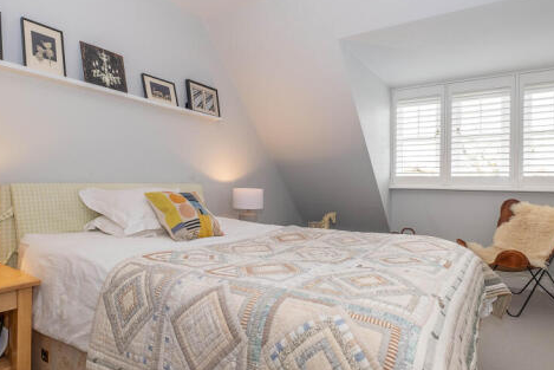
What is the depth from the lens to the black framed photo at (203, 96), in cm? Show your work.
Edge pixels: (186, 79), (220, 116)
Real span across the view ~ 49.8 cm
Apparent span = sqrt((220 - 186)**2 + (116 - 79)**2) = 50 px
Focal length ~ 320 px
Depth = focal length * real span / apparent span = 320 * 49.8 / 50 = 318.7 cm
